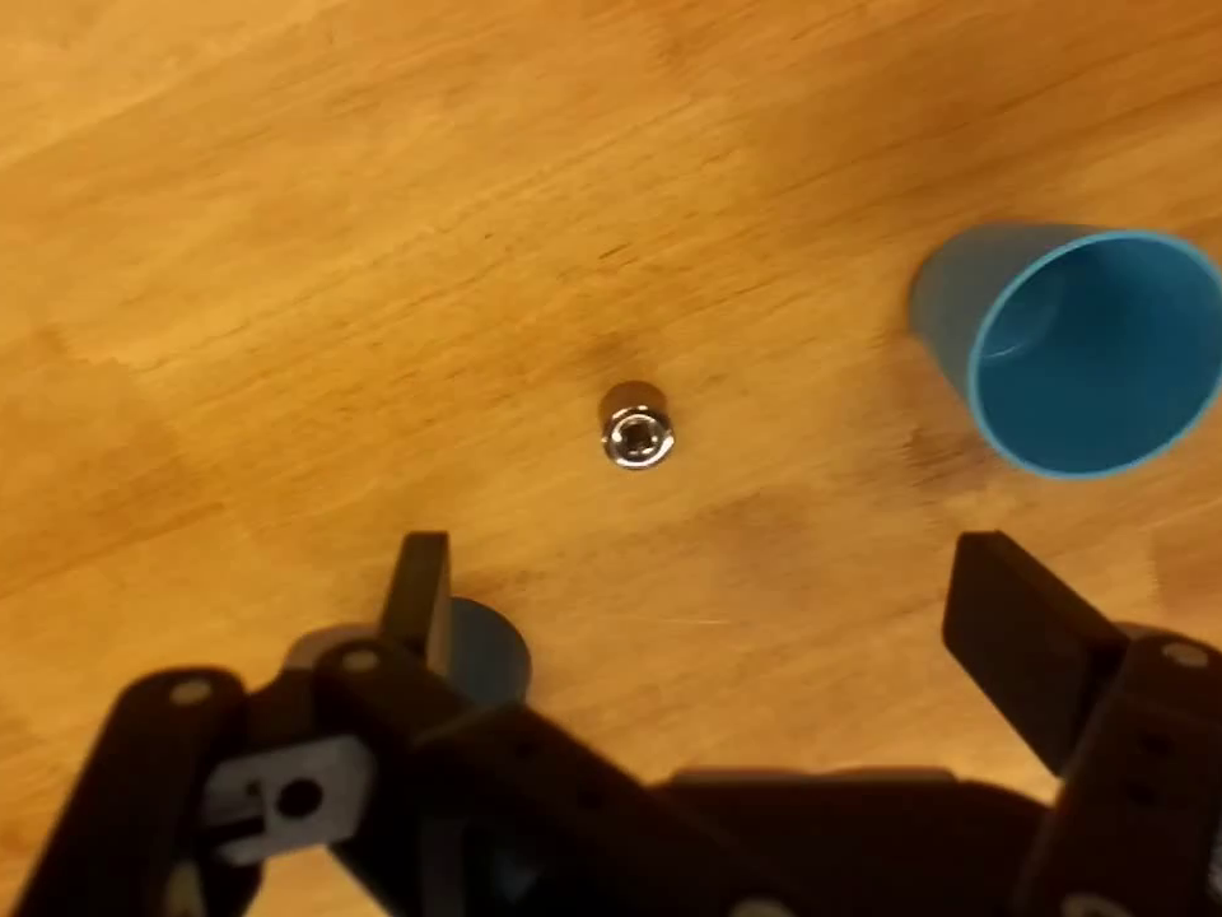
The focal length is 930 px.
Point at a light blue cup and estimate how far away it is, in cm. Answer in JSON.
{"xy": [1071, 316], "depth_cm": 32.8}
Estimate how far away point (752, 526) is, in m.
0.393
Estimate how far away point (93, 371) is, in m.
0.380
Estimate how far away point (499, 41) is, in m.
0.325
